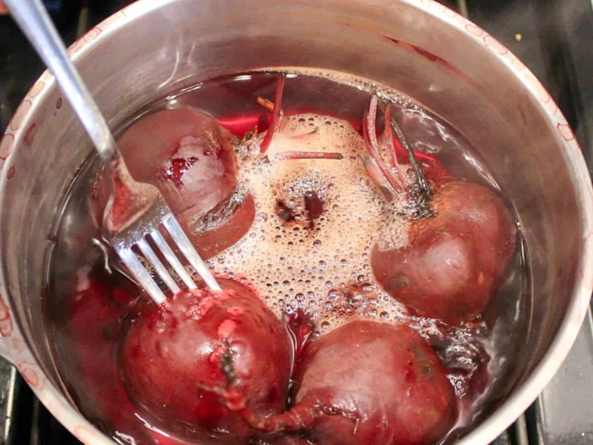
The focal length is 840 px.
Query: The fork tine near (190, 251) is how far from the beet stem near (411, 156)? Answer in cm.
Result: 12.5 cm
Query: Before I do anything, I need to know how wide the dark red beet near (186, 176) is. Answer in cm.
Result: 7.5 cm
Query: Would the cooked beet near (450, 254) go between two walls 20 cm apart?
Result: yep
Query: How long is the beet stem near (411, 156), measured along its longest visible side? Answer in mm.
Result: 54 mm
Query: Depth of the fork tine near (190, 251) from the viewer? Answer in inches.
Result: 14.7 in
